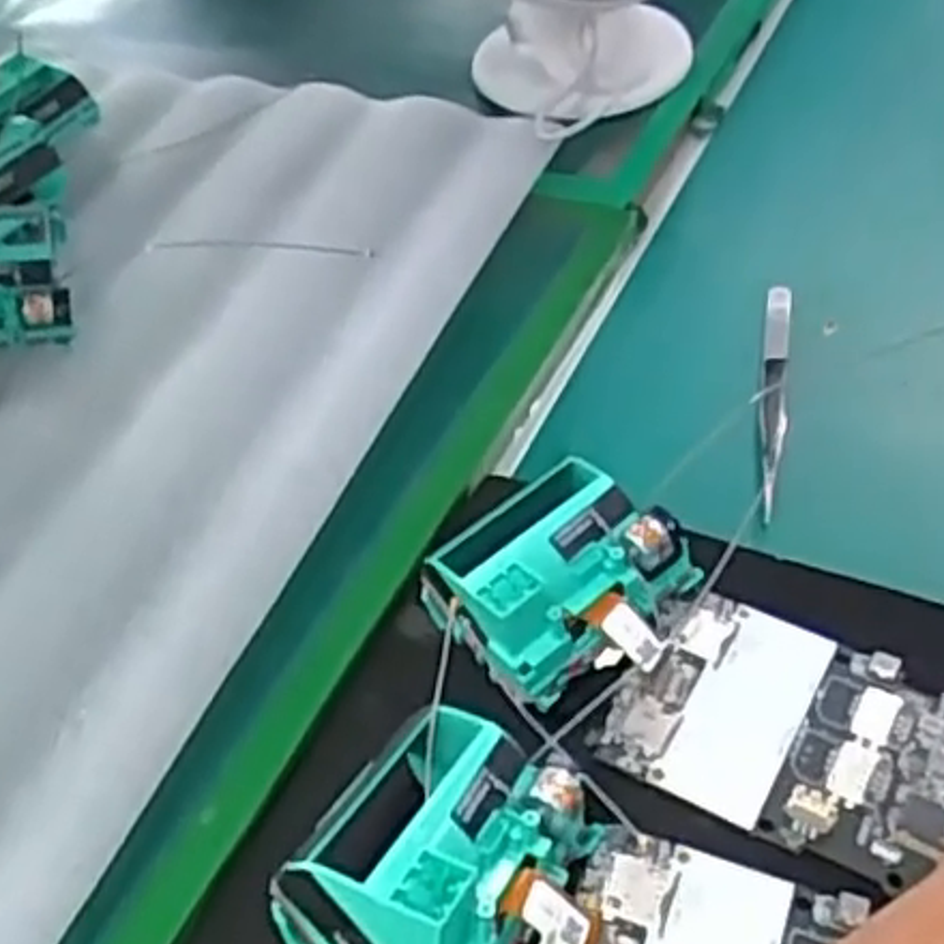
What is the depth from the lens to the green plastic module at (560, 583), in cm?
38.9
